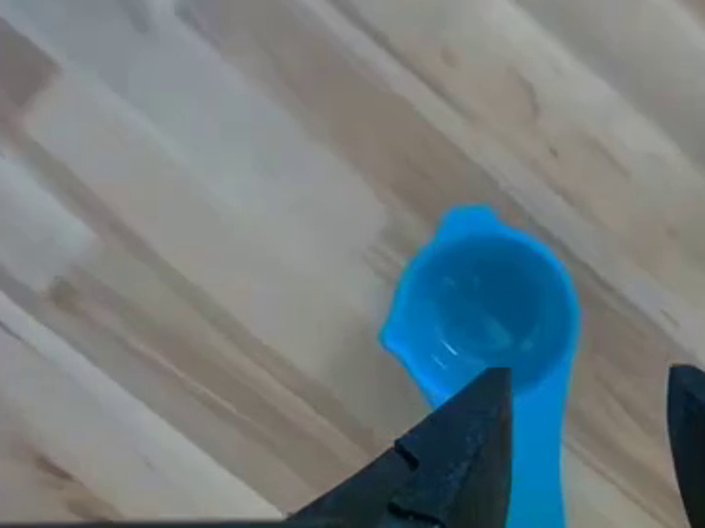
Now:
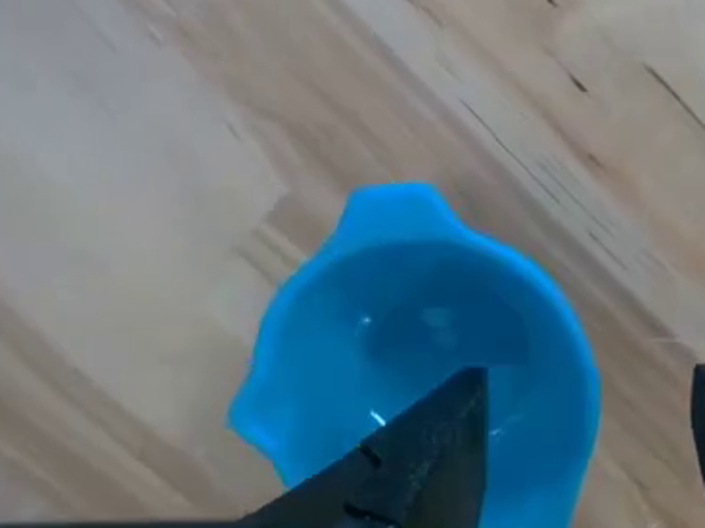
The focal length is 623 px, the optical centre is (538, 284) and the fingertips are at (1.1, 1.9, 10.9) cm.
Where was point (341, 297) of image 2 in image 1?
[441, 270]
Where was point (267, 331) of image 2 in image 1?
[402, 291]
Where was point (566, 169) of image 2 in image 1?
[548, 199]
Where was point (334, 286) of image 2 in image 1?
[436, 263]
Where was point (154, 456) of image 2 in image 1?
[306, 393]
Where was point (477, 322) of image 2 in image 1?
[511, 285]
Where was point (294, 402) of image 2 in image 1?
[414, 332]
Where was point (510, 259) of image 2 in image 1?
[530, 241]
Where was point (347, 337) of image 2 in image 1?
[442, 294]
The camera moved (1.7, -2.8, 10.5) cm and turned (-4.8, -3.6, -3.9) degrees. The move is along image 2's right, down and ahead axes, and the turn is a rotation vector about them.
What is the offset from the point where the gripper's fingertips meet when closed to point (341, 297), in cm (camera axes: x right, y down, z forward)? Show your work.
Same point in image 1: (441, 270)
Lens distortion: small
Corrected for the turn = (441, 270) rotated by (4.8, 3.6, 3.9) degrees = (483, 213)
Disparity in x = 483 - 341 = 142 px
Pixels from centre = 483 - 538 = -55 px
Depth = (focal length * move right - pixels from centre * move ahead) / disparity = (623 * 1.7 - (-55) * 10.5) / 142 = (1059.1 - (-577.5)) / 142 = 1636.6 / 142 = 11.5 cm
Right of the camera = (x - centre x) * depth / focal length = (341 - 538) * 11.5 / 623 = -3.6 cm
Down from the camera = (y - centre y) * depth / focal length = (297 - 284) * 11.5 / 623 = 0.2 cm
From the fingertips = (right, down, depth) - fingertips = (-3.6, 0.2, 11.5) - (1.1, 1.9, 10.9) = (-4.7, -1.7, 0.6) cm
Between the fingers? maybe
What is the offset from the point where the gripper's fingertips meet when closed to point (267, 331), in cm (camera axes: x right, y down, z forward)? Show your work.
Same point in image 1: (402, 291)
Lens distortion: small
Corrected for the turn = (402, 291) rotated by (4.8, 3.6, 3.9) degrees = (444, 231)
Disparity in x = 444 - 267 = 177 px
Pixels from centre = 444 - 538 = -94 px
Depth = (focal length * move right - pixels from centre * move ahead) / disparity = (623 * 1.7 - (-94) * 10.5) / 177 = (1059.1 - (-987)) / 177 = 2046.1 / 177 = 11.6 cm
Right of the camera = (x - centre x) * depth / focal length = (267 - 538) * 11.6 / 623 = -5.0 cm
Down from the camera = (y - centre y) * depth / focal length = (331 - 284) * 11.6 / 623 = 0.9 cm
From the fingertips = (right, down, depth) - fingertips = (-5.0, 0.9, 11.6) - (1.1, 1.9, 10.9) = (-6.1, -1.0, 0.7) cm
Between the fingers? no
